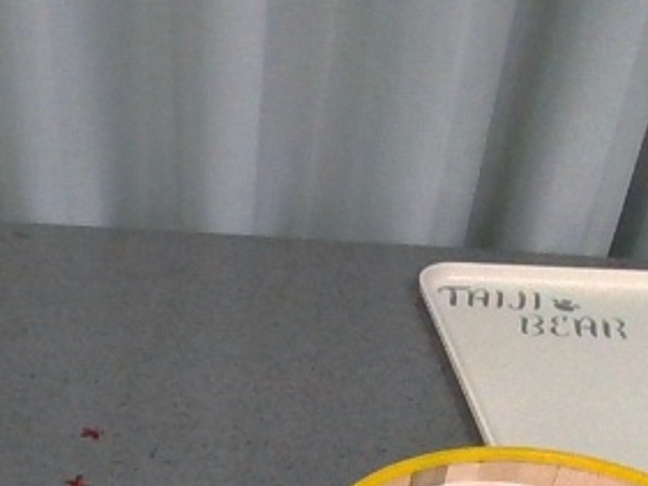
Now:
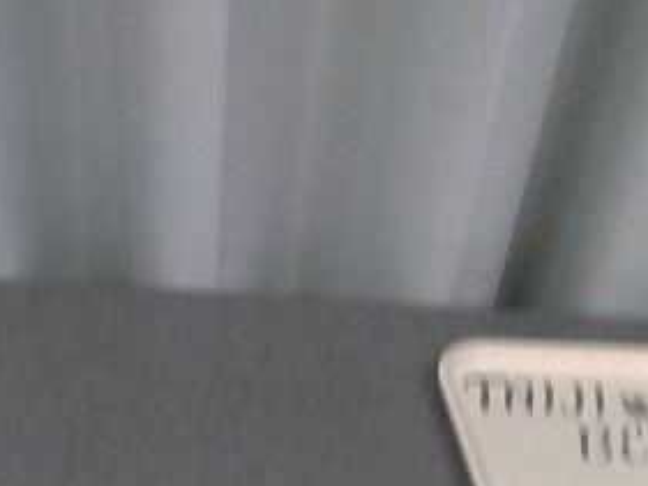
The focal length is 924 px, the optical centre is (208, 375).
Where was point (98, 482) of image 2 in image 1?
[179, 345]
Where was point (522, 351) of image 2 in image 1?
[482, 270]
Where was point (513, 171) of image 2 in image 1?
[473, 136]
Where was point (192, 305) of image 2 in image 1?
[234, 243]
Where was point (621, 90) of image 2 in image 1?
[549, 75]
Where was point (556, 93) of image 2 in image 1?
[503, 78]
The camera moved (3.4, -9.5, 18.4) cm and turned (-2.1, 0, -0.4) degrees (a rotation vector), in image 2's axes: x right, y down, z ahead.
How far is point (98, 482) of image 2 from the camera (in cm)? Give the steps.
Same point in image 1: (179, 345)
Lens distortion: small
With the camera's turn undone = (179, 345) rotated by (2.1, 0, 0.4) degrees = (179, 311)
Parallax in y = 311 - 482 = -171 px
Pixels from centre = 311 - 375 = -64 px
Depth = (focal length * move down - pixels from centre * move ahead) / parallax = (924 * (-9.5) - (-64) * 18.4) / (-171) = (-8778 - (-1177.6)) / (-171) = -7600.4 / (-171) = 44.4 cm
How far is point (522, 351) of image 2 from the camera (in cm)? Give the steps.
Same point in image 1: (482, 270)
Lens distortion: small
With the camera's turn undone = (482, 270) rotated by (2.1, 0, 0.4) degrees = (484, 237)
Parallax in y = 237 - 351 = -114 px
Pixels from centre = 237 - 375 = -138 px
Depth = (focal length * move down - pixels from centre * move ahead) / parallax = (924 * (-9.5) - (-138) * 18.4) / (-114) = (-8778 - (-2539.2)) / (-114) = -6238.8 / (-114) = 54.7 cm
